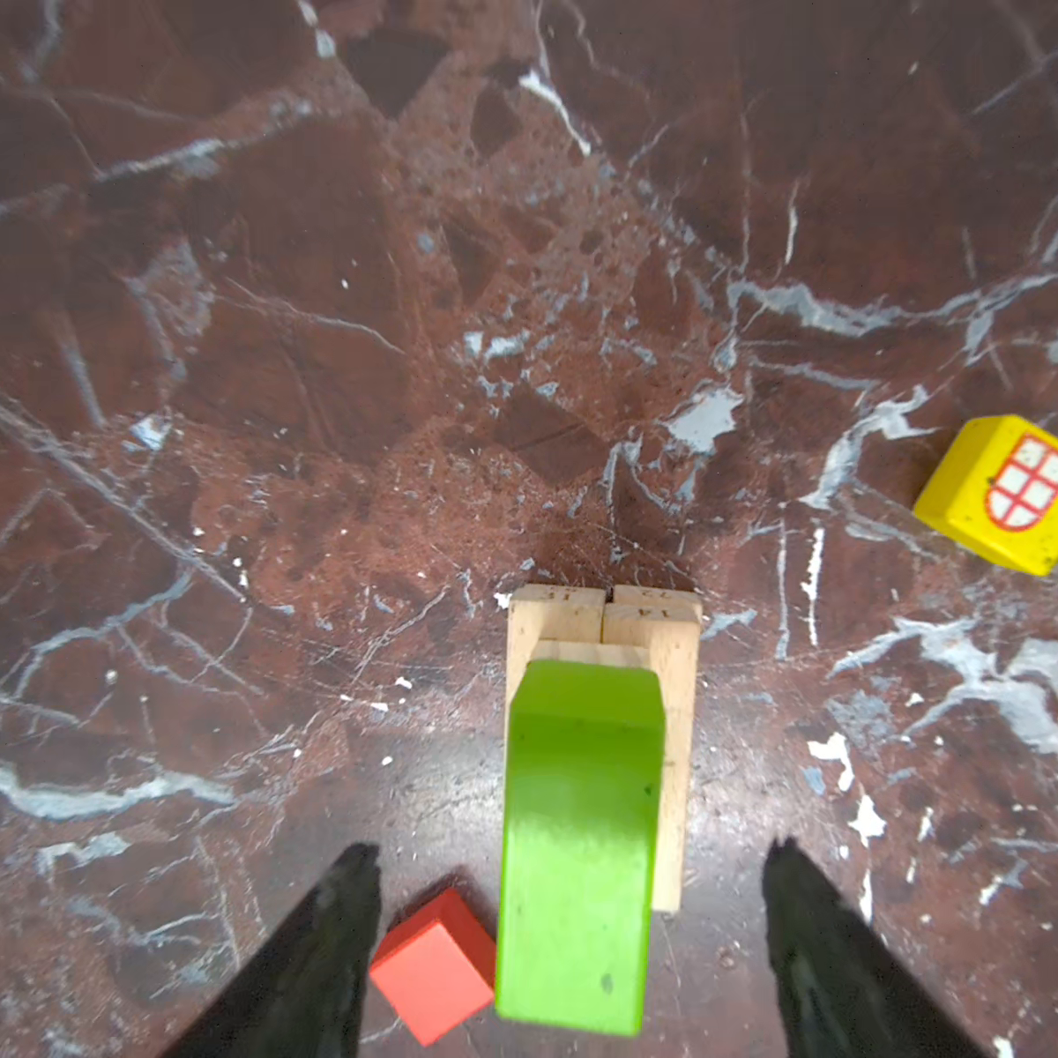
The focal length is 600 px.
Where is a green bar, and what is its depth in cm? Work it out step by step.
Position in the image: (584, 758)
Opposite edges: (503, 841), (654, 852)
Apparent span = sqrt((654 - 503)^2 + (852 - 841)^2) = 151 px
Physical span ≈ 2.9 cm
Depth = focal length * physical span / apparent span = 600 * 2.9 / 151 = 11.5 cm
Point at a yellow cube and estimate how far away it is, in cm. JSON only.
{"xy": [1013, 490], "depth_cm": 14.9}
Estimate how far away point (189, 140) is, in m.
0.18
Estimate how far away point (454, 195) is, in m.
0.17
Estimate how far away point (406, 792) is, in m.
0.20
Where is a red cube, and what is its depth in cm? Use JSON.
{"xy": [431, 967], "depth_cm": 18.6}
